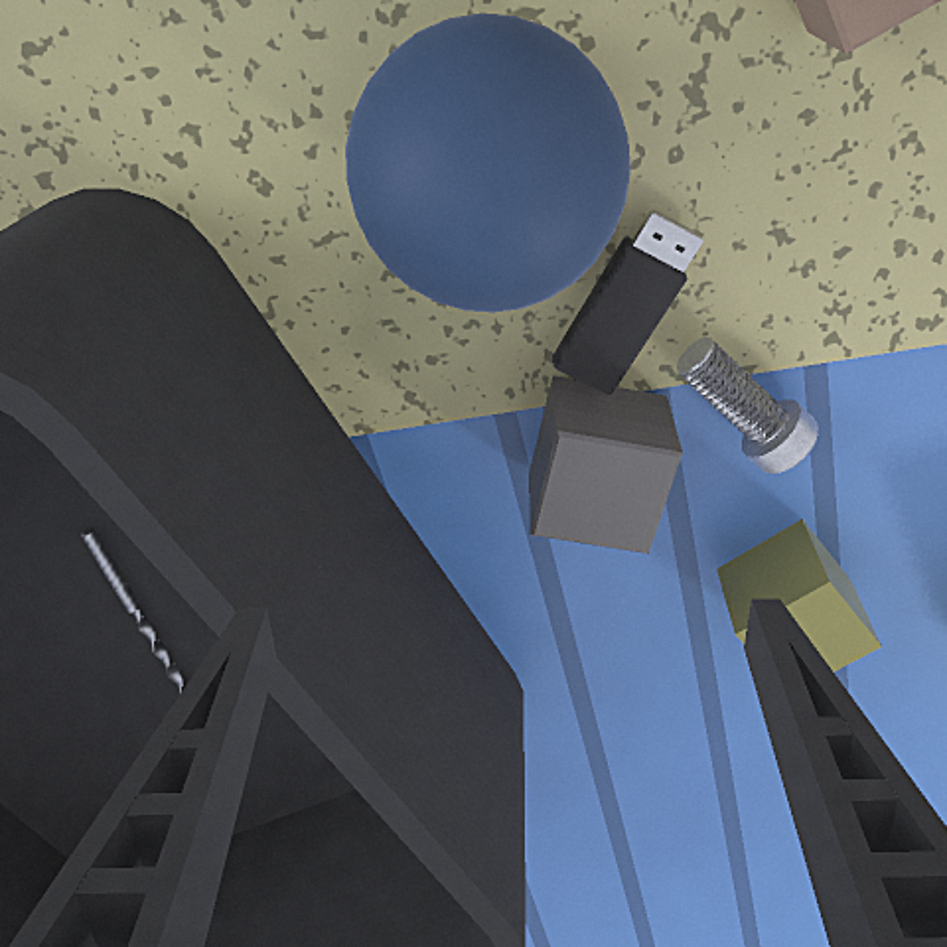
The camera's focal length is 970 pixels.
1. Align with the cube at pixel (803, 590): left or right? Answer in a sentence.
To bring the tool in line with the cube at pixel (803, 590), nudge it right.
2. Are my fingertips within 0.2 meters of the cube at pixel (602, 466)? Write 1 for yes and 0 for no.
1
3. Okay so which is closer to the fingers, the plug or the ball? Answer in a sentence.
Of the plug and the ball, the one the claw is nearest to is the ball.
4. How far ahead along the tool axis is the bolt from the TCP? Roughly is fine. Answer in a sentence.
Counting only the direction the gripper points, the bolt is ahead of the jaw tips by 0.12 meters.
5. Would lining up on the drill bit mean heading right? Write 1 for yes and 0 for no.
0
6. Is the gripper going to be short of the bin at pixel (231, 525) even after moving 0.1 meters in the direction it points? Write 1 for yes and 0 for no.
0
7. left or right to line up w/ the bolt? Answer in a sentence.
The bolt is positioned to the gripper's right.
